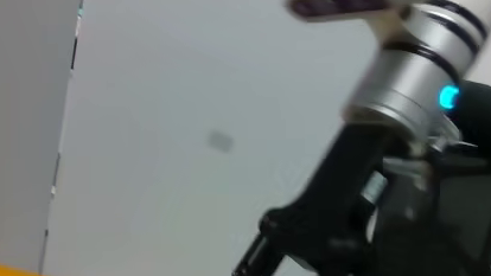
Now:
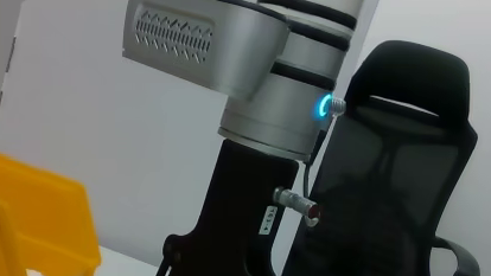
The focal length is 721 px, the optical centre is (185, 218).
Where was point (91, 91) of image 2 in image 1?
[136, 192]
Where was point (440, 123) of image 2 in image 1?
[481, 153]
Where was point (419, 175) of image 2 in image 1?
[466, 209]
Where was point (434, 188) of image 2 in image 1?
[484, 220]
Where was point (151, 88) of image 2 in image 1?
[193, 182]
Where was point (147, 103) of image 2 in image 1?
[191, 197]
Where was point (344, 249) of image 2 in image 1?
out of view
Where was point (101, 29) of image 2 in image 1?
[139, 132]
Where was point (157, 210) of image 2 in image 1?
out of view
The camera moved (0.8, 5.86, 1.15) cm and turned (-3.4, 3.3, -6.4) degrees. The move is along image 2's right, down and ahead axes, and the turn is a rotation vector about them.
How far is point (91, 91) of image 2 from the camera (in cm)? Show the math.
In image 1: (136, 192)
Lens distortion: small
Without the rotation = (136, 192) rotated by (3.4, -3.3, 6.4) degrees = (100, 141)
Disparity in y = 141 − 91 = 50 px
Pixels from centre = 141 − 218 = -77 px
Depth = (focal length × move down − pixels from centre × move ahead) ÷ disparity = (721 × 5.86 − (-77) × 1.15) ÷ 50 = (4225.06 − (-88.55)) ÷ 50 = 4313.61 ÷ 50 = 86.3 cm
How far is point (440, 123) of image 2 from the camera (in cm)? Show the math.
In image 1: (481, 153)
Lens distortion: small
Without the rotation = (481, 153) rotated by (3.4, -3.3, 6.4) degrees = (443, 142)
Disparity in y = 142 − 123 = 19 px
Pixels from centre = 142 − 218 = -76 px
Depth = (focal length × move down − pixels from centre × move ahead) ÷ disparity = (721 × 5.86 − (-76) × 1.15) ÷ 19 = (4225.06 − (-87.4)) ÷ 19 = 4312.46 ÷ 19 = 227.0 cm
